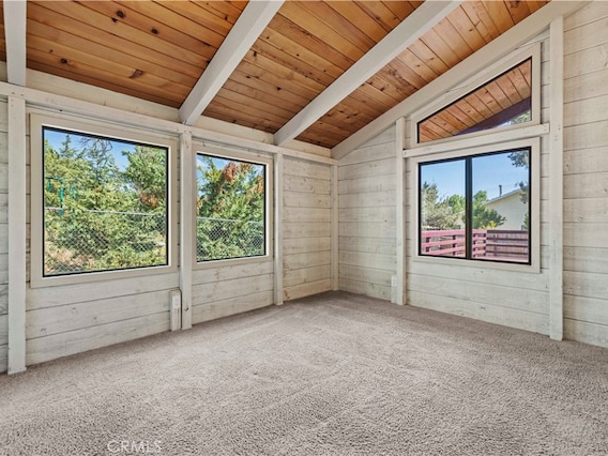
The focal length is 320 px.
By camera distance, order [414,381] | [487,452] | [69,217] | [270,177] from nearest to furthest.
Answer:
[487,452]
[414,381]
[69,217]
[270,177]

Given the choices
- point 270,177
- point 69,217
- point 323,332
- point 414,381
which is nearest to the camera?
point 414,381

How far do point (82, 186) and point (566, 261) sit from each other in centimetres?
408

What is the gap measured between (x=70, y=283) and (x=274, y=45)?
8.02 feet

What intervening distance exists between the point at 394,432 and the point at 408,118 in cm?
333

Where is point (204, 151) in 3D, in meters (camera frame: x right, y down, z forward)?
(-1.01, -0.78, 3.24)

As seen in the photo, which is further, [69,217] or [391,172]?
[391,172]

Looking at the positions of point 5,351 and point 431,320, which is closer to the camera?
point 5,351

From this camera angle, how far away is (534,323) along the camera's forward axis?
2.96 m

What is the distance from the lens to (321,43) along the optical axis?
266 centimetres

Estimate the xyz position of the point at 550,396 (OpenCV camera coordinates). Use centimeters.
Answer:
(145, 99, 187)

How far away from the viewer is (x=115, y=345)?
262cm

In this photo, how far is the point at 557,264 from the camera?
2.77 metres

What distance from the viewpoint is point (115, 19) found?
2.08 metres

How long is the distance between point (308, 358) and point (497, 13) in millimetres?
3271

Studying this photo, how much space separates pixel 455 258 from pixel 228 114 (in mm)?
2879

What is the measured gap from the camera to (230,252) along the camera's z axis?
11.5ft

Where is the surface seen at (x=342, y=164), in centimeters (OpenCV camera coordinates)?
(54, -92, 458)

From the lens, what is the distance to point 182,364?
2.28 metres

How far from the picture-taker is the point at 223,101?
3.06 m

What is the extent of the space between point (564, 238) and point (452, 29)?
2.07 m

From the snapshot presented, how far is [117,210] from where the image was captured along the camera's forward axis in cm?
269

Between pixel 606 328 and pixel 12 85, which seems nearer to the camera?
pixel 12 85
